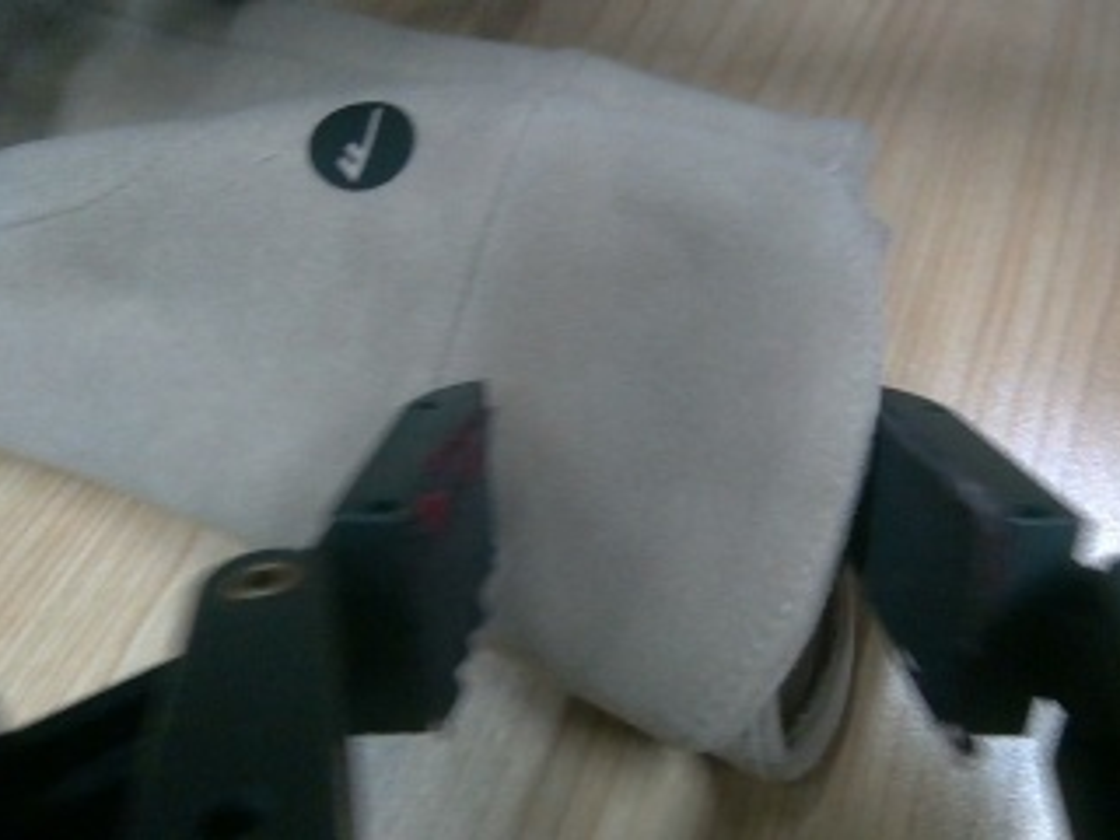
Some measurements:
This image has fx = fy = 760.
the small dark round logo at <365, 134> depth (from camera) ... 0.10 m
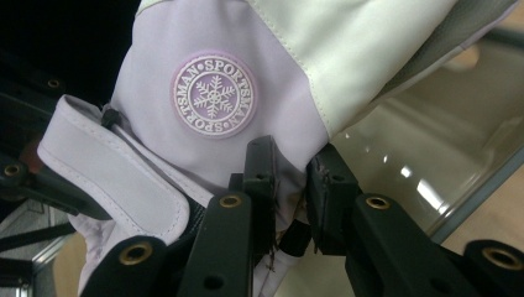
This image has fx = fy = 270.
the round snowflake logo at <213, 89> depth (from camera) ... 0.09 m
